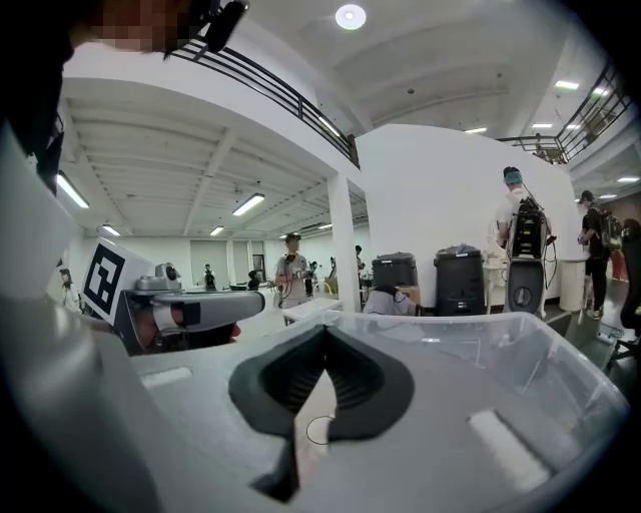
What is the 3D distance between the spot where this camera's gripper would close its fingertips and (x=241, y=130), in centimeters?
169.8

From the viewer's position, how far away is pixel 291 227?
5.279 meters

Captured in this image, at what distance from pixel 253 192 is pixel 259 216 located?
1432 millimetres

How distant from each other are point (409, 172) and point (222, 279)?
618.7 centimetres

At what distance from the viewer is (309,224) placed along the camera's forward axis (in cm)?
511.2

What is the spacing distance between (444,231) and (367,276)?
1.840m

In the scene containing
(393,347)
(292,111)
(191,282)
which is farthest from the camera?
(191,282)

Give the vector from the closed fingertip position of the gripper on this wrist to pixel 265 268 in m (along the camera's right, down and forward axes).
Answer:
(-1.992, 0.514, 4.862)

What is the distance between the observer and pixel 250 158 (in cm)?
177.5

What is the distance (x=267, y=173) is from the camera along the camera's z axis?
2243 millimetres

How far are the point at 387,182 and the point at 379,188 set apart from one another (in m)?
0.183

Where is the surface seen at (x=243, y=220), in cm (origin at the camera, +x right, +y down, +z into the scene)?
(-253.3, -96.0, 439.9)

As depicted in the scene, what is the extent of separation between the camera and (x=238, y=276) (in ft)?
16.129

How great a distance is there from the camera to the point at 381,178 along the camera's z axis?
2587 millimetres

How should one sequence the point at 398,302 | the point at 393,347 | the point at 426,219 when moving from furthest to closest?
the point at 426,219 → the point at 398,302 → the point at 393,347

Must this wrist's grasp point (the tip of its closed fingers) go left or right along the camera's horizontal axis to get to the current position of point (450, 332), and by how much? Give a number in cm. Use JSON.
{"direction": "right", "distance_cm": 31.3}

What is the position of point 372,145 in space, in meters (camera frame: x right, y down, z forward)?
(0.966, -2.149, 2.652)

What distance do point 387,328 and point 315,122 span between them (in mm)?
2831

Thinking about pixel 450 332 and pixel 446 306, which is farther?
pixel 446 306

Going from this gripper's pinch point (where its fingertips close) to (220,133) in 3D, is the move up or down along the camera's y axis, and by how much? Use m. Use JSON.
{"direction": "up", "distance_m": 1.345}

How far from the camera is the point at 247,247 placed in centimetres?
504.5

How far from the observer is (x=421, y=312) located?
116.4 centimetres

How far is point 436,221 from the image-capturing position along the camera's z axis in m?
2.072

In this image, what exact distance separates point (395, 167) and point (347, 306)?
251.2 cm

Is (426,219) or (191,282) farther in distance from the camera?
(191,282)

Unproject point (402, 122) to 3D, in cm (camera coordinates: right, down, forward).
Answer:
(297.7, -494.3, 441.0)

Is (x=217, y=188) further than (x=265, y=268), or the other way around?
(x=265, y=268)
